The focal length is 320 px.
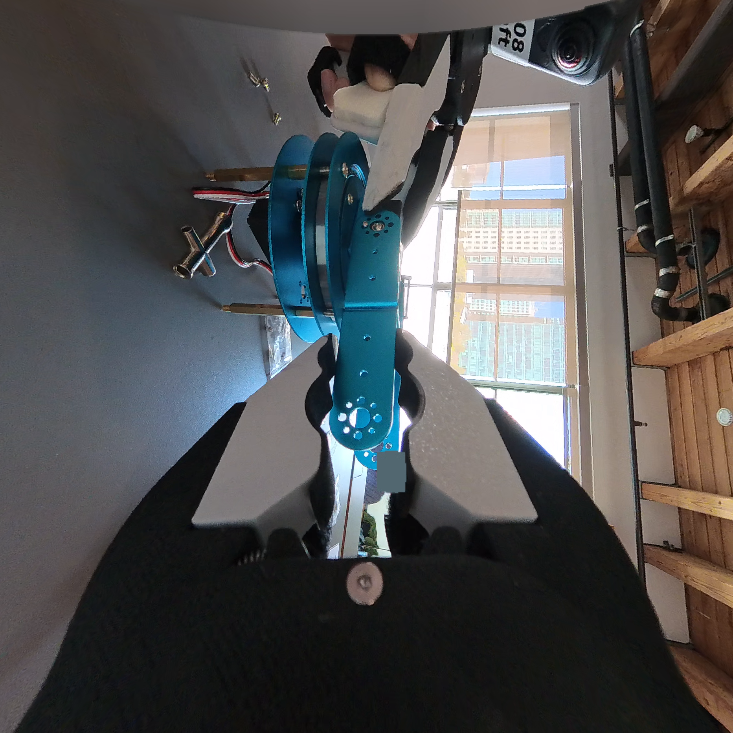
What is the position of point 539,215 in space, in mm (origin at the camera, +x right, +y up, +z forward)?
(2167, 1907, 3921)

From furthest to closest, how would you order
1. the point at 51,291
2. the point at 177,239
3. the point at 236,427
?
1. the point at 177,239
2. the point at 51,291
3. the point at 236,427

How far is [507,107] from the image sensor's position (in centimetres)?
404.4

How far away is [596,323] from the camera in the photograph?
3.265m

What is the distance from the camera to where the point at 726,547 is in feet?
7.581

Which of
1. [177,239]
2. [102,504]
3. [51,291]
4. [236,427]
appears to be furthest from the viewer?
[177,239]

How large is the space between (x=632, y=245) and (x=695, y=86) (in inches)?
50.25

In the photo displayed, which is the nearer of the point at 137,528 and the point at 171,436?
the point at 137,528

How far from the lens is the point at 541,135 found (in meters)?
3.997

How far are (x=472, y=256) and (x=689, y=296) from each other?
2104 millimetres

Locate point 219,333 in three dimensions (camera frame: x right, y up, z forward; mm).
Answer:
(-88, 20, 191)

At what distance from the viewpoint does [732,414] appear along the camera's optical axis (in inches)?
83.09

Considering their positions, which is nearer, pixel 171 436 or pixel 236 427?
pixel 236 427

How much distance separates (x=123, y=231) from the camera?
5.03 inches

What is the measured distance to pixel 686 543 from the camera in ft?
8.722

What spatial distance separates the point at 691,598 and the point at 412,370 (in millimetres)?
4052

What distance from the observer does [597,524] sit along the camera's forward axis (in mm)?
62

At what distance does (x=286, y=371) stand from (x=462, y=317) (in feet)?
13.002

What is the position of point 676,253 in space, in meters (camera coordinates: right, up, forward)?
(2.488, 0.916, 2.504)

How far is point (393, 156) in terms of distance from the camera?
165 mm

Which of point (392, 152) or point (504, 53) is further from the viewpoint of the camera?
point (504, 53)

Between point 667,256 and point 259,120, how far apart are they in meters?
3.478

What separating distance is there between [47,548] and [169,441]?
0.056 meters
